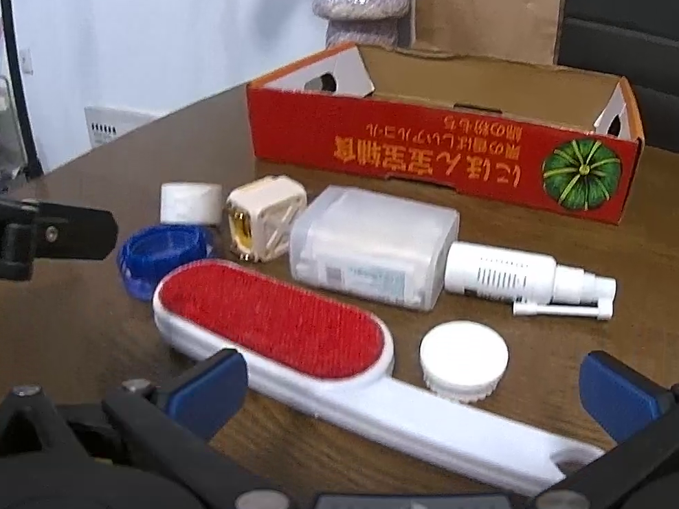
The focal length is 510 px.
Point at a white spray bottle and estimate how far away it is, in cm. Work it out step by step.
Pixel: (517, 275)
Edge pixels: (525, 313), (535, 253)
Apparent size = √((535 - 525)² + (313 - 253)²) = 61 px
True size ≈ 3.4 cm
Depth = focal length · true size / apparent size = 510 · 3.4 / 61 = 28.4 cm
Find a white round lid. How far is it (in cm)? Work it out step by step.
Pixel: (464, 358)
Edge pixels: (420, 362), (508, 362)
Apparent size = 508 - 420 = 88 px
True size ≈ 4.0 cm
Depth = focal length · true size / apparent size = 510 · 4.0 / 88 = 23.2 cm
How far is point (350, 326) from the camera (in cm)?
22.5
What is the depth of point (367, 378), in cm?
20.4
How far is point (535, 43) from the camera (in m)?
0.581
